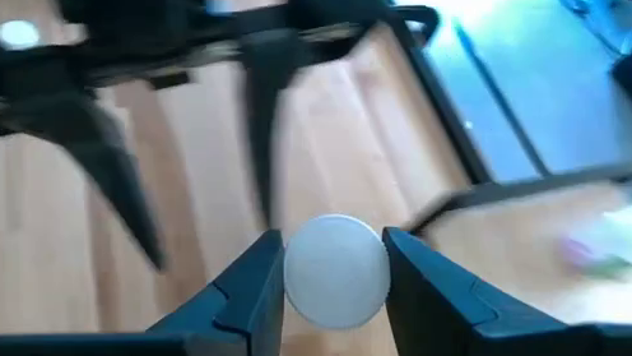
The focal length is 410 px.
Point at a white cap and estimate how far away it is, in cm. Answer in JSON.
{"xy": [337, 259], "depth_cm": 9.5}
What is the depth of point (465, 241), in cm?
26.6
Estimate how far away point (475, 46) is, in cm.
214.1
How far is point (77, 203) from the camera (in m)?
0.350
